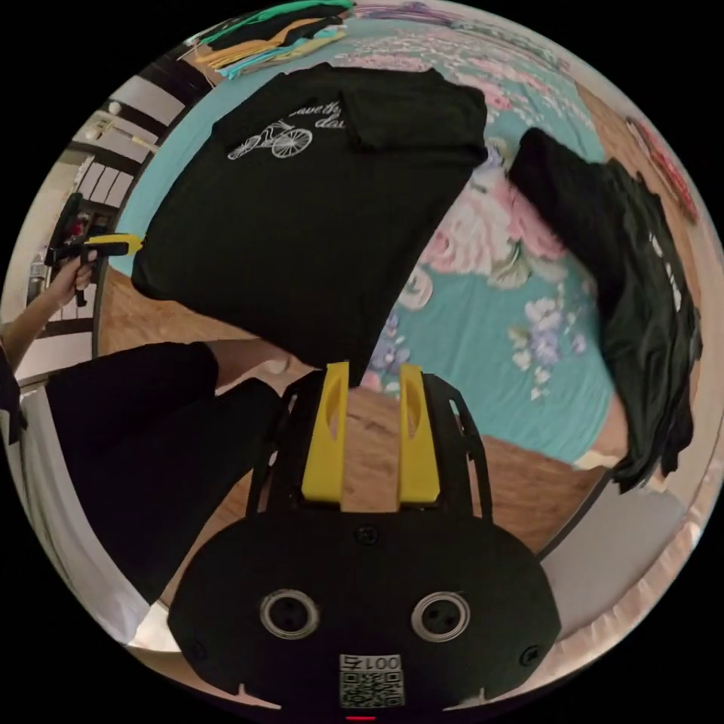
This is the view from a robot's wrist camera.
Q: what depth is the spot at pixel (x=422, y=313) at
Tell me briefly.
A: It's about 237 mm away.
Q: How far does the spot at pixel (x=200, y=238) sit from the spot at pixel (x=494, y=392)? Tell me briefly.
A: approx 509 mm
Q: Is the spot at pixel (x=200, y=238) or the spot at pixel (x=471, y=222) the nearer one? Tell me briefly.
A: Should be the spot at pixel (x=471, y=222).
Q: Give me the range from the camera to the spot at pixel (x=494, y=392). Tell me briefly.
A: The depth is 237 mm.
Q: Guess how far the spot at pixel (x=296, y=239) is from the lens. Tell me briefly.
A: The spot at pixel (x=296, y=239) sits about 243 mm away.
